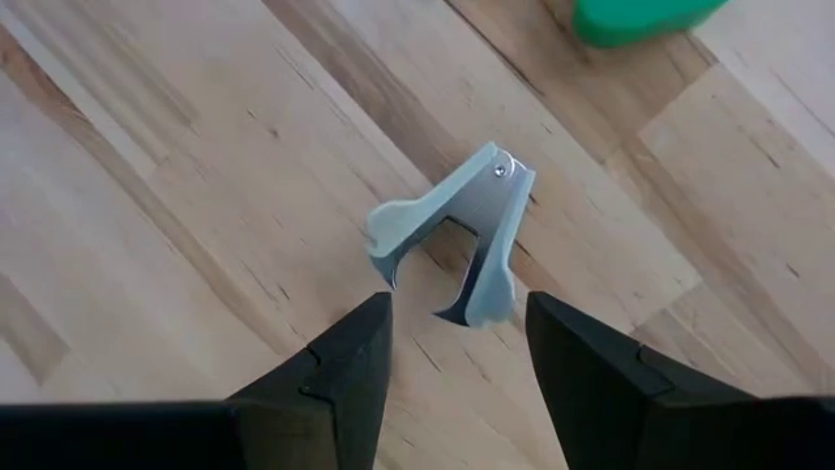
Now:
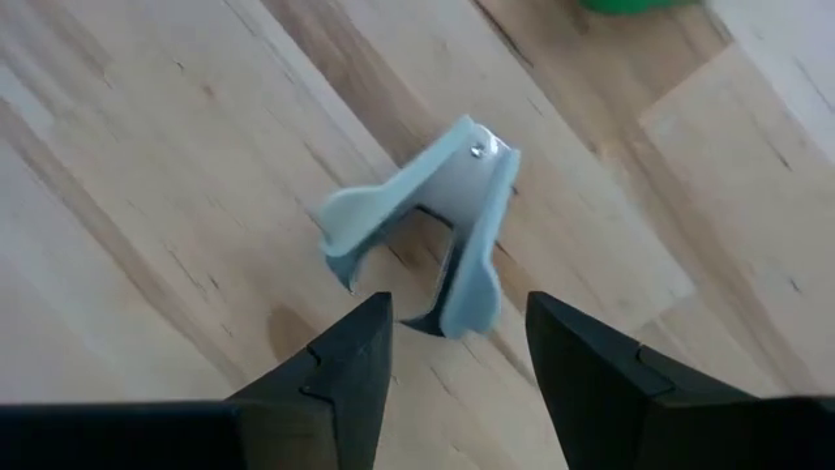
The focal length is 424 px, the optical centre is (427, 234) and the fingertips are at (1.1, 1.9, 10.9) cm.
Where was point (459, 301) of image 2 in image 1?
[480, 296]
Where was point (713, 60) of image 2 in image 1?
[699, 79]
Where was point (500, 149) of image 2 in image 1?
[518, 169]
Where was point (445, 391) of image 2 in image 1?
[479, 373]
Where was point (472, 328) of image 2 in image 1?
[493, 319]
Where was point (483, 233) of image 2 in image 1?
[503, 239]
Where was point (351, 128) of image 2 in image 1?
[392, 156]
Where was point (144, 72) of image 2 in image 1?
[224, 122]
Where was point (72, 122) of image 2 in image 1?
[168, 166]
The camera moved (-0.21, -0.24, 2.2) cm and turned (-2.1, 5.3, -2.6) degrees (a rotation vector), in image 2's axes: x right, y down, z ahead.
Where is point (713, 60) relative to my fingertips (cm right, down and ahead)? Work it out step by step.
Same point in image 1: (699, 79)
Lens distortion: small
Corrected for the turn = (699, 79) rotated by (2.1, -5.3, 2.6) degrees = (656, 81)
Shift in x = 656 - 713 = -57 px
Pixels from centre = 656 - 427 = 229 px
Depth = (focal length · move right - pixels from centre · move ahead) / shift = (424 · (-0.21) - 229 · 2.2) / (-57) = (-89.04 - 503.8) / (-57) = -592.84 / (-57) = 10.4 cm
Right of the camera = (x - centre x) · depth / focal length = (713 - 427) · 10.4 / 424 = 7.0 cm
Down from the camera = (y - centre y) · depth / focal length = (60 - 234) · 10.4 / 424 = -4.3 cm
Offset = (right, down, depth) - fingertips = (7.0, -4.3, 10.4) - (1.1, 1.9, 10.9) = (5.9, -6.2, -0.5) cm
Is that point where the fingertips would close? no
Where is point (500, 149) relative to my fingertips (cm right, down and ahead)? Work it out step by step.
Same point in image 1: (518, 169)
Lens distortion: small
Corrected for the turn = (518, 169) rotated by (2.1, -5.3, 2.6) degrees = (481, 157)
Shift in x = 481 - 500 = -19 px
Pixels from centre = 481 - 427 = 54 px
Depth = (focal length · move right - pixels from centre · move ahead) / shift = (424 · (-0.21) - 54 · 2.2) / (-19) = (-89.04 - 118.8) / (-19) = -207.84 / (-19) = 10.9 cm
Right of the camera = (x - centre x) · depth / focal length = (500 - 427) · 10.9 / 424 = 1.9 cm
Down from the camera = (y - centre y) · depth / focal length = (149 - 234) · 10.9 / 424 = -2.2 cm
Offset = (right, down, depth) - fingertips = (1.9, -2.2, 10.9) - (1.1, 1.9, 10.9) = (0.8, -4.1, 0.0) cm
Is that point where the fingertips would close? no
